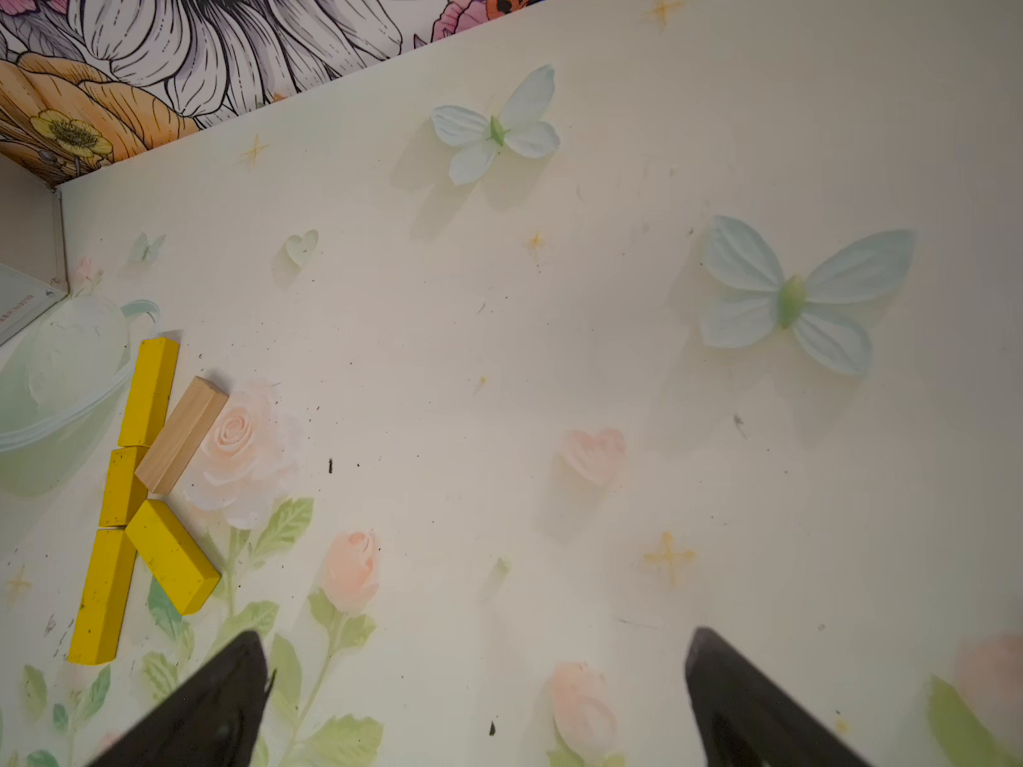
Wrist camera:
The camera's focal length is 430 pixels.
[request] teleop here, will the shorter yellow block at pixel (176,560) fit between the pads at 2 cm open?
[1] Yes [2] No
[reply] [2]
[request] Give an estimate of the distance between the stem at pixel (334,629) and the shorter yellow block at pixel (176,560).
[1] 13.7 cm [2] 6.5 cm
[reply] [1]
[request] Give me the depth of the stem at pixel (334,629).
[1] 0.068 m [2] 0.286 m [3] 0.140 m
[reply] [2]
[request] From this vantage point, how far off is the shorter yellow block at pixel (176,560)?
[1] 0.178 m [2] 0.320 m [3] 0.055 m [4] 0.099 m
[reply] [2]
